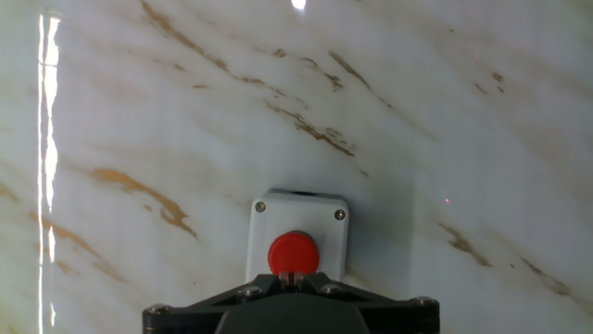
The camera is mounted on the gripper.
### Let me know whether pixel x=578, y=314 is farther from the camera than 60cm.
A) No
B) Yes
A

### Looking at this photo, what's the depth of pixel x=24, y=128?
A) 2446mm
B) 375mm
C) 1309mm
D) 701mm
B

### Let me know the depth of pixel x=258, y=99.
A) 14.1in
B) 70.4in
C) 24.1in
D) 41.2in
A

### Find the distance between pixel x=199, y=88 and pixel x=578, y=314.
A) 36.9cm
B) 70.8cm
A

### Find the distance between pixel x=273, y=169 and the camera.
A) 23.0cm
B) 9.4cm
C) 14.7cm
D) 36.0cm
D

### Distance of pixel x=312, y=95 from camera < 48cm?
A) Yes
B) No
A

